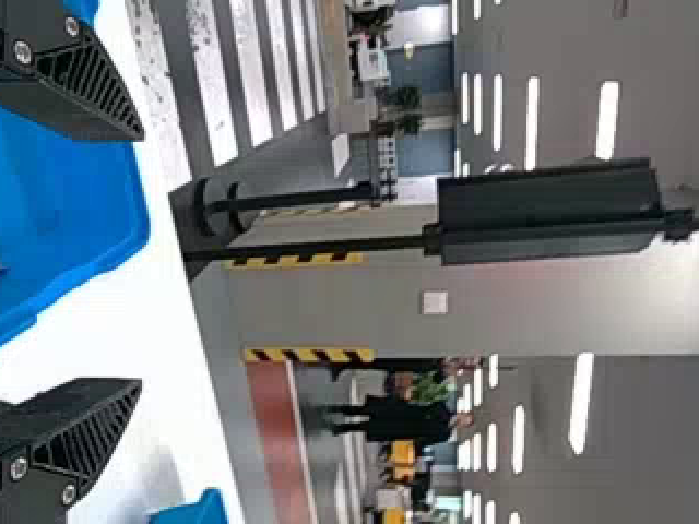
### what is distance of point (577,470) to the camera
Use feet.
16.8

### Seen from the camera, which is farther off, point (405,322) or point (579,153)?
point (579,153)

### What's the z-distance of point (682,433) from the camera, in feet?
10.4

